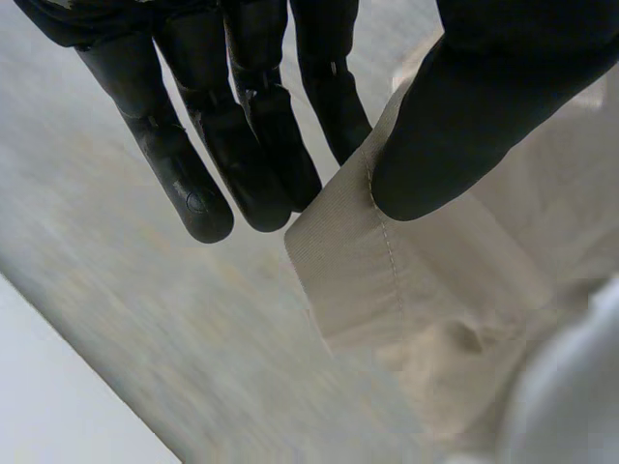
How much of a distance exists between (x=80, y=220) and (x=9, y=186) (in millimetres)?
152

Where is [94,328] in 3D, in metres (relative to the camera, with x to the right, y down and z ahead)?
(-0.359, 0.154, 0.625)

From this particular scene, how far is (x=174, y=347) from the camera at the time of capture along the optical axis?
611mm

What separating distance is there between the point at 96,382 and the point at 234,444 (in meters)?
0.244

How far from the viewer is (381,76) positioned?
623 mm

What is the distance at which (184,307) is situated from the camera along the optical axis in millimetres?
615

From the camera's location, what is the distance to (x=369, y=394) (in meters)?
0.579

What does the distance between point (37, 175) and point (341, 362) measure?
0.612m

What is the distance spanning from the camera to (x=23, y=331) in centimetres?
59.2

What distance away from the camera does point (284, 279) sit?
0.606 m

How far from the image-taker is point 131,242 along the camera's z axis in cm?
63.3

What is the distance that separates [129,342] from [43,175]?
1.086 feet

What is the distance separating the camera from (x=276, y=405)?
589 mm

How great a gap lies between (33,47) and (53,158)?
213 millimetres

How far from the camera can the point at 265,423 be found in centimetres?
58.8

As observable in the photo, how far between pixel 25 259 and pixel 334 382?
0.561 meters

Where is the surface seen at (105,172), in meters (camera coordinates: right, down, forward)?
(-0.351, -0.108, 0.648)

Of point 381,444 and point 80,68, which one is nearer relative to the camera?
point 381,444

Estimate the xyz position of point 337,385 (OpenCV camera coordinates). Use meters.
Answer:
(0.041, 0.232, 0.585)
